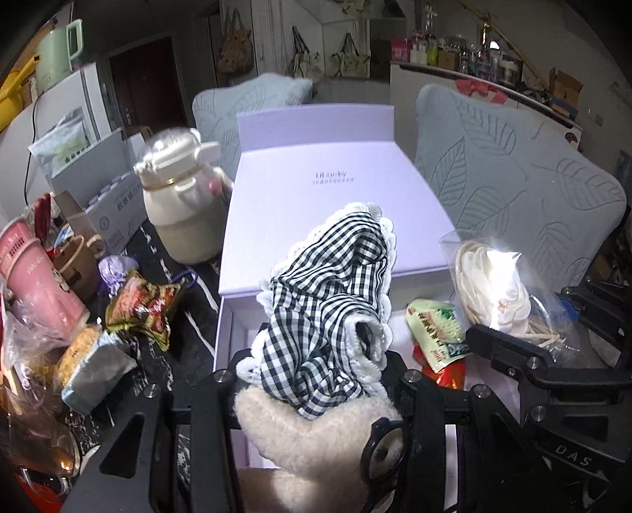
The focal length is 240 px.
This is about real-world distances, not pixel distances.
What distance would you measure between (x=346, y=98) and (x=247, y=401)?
2.23m

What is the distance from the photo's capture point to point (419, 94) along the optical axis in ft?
1.03

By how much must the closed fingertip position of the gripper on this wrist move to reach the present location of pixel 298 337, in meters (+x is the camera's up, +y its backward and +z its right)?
(0.009, 0.044, -0.006)

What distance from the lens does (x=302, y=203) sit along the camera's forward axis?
0.23 meters

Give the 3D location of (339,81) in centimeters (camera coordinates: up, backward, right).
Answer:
(159.4, -162.8, 20.8)

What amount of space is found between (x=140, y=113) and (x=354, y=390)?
3.77m

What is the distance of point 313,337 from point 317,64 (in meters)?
2.14

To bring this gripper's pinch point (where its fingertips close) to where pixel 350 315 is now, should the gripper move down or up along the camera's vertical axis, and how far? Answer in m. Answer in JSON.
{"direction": "up", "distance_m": 0.017}

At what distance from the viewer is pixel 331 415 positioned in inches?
2.66

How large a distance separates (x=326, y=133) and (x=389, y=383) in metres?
0.32

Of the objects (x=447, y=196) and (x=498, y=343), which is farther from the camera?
(x=447, y=196)

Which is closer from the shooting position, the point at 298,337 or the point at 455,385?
the point at 298,337

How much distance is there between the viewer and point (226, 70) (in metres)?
1.42

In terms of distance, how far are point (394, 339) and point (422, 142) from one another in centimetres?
35.2

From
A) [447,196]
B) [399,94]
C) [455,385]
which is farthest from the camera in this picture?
[399,94]

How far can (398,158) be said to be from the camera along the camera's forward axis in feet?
0.94

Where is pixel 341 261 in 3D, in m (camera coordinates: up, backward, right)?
(0.002, -0.102, 0.011)

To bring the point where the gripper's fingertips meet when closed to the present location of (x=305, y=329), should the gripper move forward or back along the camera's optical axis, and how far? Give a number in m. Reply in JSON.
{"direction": "back", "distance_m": 0.042}

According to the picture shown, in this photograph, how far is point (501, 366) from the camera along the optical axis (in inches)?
3.42

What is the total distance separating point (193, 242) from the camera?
25.6 centimetres

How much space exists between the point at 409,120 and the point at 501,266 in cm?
150.5

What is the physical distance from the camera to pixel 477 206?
344 millimetres

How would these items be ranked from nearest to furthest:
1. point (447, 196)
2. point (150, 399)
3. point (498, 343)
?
point (150, 399) < point (498, 343) < point (447, 196)

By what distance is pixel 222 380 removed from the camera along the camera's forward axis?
0.257 ft

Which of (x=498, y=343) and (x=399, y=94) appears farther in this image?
(x=399, y=94)

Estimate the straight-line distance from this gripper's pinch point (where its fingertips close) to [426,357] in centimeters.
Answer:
10.5

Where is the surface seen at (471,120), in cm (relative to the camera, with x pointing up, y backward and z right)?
(25.7, -29.9, 27.4)
